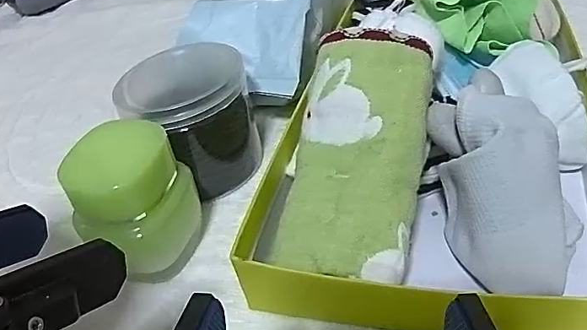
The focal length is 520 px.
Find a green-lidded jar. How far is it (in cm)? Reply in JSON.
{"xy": [133, 197], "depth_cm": 19.8}
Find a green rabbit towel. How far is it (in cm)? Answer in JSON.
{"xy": [349, 208], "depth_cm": 19.3}
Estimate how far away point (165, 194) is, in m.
0.213
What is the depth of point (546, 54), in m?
0.244
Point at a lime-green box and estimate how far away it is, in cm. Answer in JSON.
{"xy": [569, 319], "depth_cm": 16.7}
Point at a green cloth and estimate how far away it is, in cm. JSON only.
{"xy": [481, 22], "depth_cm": 27.7}
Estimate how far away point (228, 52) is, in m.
0.263
